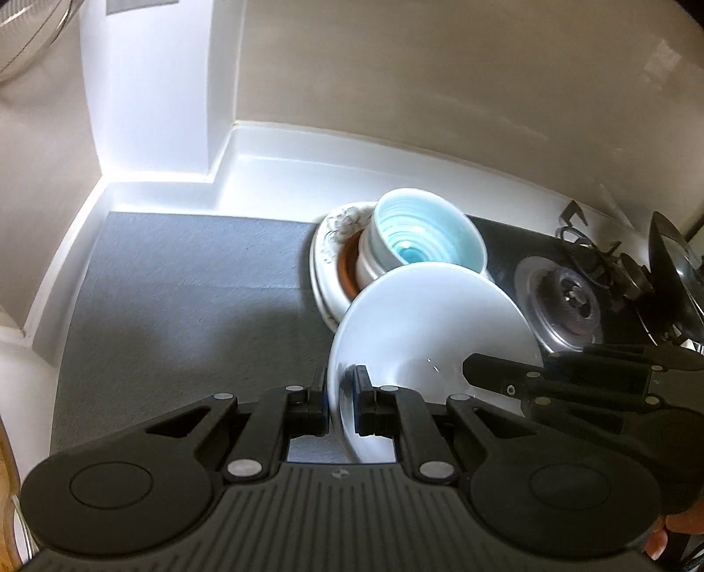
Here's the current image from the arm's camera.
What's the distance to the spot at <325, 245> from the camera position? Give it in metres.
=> 0.349 metres.
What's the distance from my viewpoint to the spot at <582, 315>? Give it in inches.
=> 15.1 inches.
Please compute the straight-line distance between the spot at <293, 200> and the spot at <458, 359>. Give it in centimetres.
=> 34.5 centimetres.
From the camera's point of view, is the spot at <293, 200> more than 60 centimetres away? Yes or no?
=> No.
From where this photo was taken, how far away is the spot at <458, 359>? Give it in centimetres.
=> 17.3 centimetres.
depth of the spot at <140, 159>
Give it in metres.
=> 0.320 metres.
